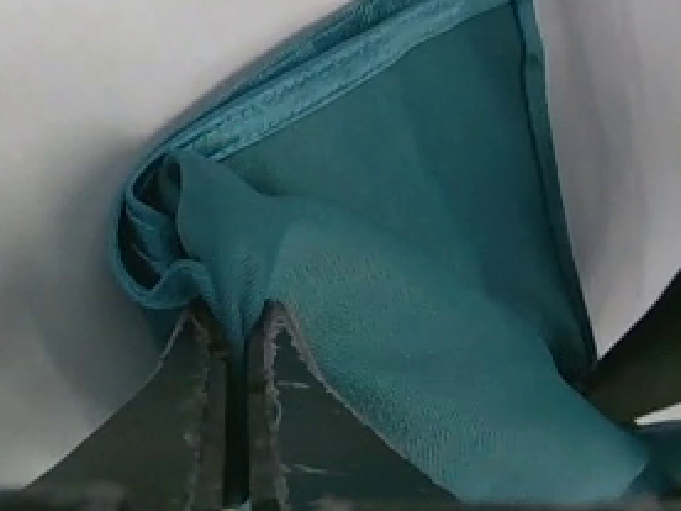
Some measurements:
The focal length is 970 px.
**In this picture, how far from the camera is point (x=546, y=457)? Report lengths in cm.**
approximately 22.6 cm

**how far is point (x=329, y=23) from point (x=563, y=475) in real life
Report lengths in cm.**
approximately 11.6 cm

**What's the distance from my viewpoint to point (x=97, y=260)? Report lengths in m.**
approximately 0.152 m

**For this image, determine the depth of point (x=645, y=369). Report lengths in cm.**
approximately 27.3 cm

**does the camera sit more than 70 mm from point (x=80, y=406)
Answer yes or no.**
yes

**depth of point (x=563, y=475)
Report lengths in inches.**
approximately 9.0 in

